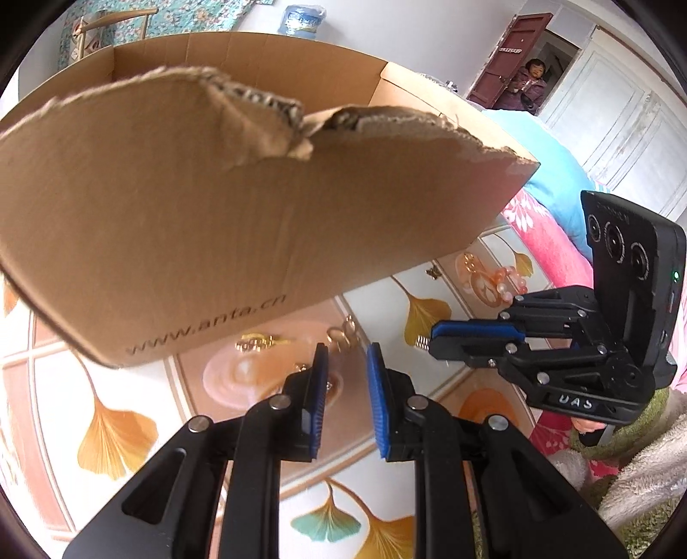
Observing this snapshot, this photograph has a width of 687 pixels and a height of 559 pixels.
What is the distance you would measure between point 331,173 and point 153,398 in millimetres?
120

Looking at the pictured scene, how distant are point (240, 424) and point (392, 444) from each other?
50 mm

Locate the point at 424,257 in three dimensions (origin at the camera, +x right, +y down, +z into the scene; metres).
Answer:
(0.060, -0.024, 0.192)

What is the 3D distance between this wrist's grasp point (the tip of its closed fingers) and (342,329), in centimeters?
2.2

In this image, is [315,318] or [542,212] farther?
[542,212]

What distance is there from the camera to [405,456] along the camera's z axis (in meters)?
0.069

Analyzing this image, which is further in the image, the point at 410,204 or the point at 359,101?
the point at 359,101

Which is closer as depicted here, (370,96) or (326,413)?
(326,413)

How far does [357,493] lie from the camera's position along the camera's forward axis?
0.099 meters

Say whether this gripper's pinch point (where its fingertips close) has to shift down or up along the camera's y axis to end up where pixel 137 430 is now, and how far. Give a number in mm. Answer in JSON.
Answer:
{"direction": "down", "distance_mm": 29}

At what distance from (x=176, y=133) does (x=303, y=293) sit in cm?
9.9

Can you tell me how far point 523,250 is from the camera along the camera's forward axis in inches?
11.58

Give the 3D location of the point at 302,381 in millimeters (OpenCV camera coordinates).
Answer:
(-16, 35, 95)

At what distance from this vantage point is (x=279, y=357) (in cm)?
12.7

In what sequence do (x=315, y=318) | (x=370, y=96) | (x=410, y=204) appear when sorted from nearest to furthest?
1. (x=410, y=204)
2. (x=315, y=318)
3. (x=370, y=96)

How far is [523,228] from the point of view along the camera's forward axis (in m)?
0.361

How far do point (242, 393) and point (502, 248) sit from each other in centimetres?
30.7

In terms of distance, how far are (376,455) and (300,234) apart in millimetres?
110

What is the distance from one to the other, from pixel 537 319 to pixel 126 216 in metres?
0.205

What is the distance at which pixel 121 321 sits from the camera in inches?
2.53

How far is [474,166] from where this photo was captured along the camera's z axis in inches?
4.03

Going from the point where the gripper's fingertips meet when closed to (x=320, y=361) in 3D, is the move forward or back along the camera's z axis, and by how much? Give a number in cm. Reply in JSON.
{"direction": "back", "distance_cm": 2.3}

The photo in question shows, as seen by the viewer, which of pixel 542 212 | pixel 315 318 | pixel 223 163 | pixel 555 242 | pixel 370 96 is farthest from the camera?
pixel 542 212

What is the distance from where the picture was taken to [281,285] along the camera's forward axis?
0.357 feet

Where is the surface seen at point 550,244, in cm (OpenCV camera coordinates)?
(34.0, -7.4, 33.4)

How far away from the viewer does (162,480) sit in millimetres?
44

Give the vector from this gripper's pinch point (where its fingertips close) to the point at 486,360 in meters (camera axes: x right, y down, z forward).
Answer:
(0.082, 0.006, 0.002)
